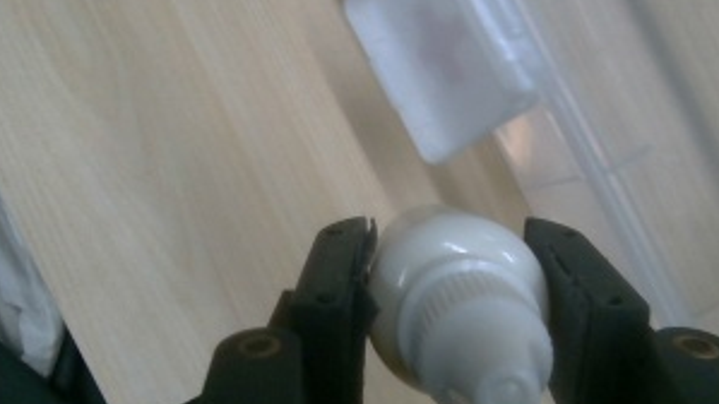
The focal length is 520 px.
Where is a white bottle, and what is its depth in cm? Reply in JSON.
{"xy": [462, 342], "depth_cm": 7.1}
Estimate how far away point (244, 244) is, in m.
0.241
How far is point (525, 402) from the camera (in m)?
0.068
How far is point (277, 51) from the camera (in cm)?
23.9
